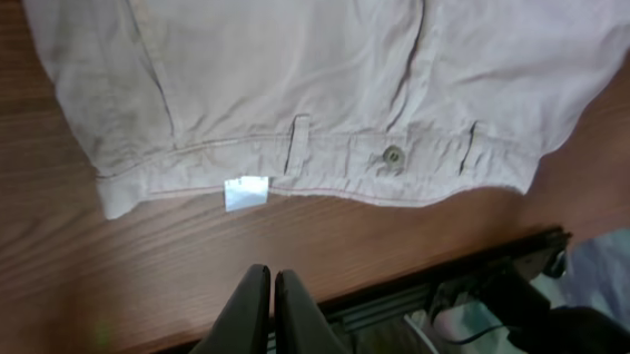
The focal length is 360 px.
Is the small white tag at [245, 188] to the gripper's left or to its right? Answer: Left
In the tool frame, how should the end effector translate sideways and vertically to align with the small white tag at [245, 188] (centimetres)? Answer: 2.4 cm to the left, 8.4 cm down
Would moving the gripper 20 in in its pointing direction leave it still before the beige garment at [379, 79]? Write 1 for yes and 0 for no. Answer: 0
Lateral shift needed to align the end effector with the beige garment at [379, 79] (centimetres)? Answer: 8.2 cm to the right
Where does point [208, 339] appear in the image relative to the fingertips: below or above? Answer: Below
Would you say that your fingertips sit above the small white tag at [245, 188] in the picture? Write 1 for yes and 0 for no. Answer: 0
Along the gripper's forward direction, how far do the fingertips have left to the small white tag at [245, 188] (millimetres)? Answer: 185 mm
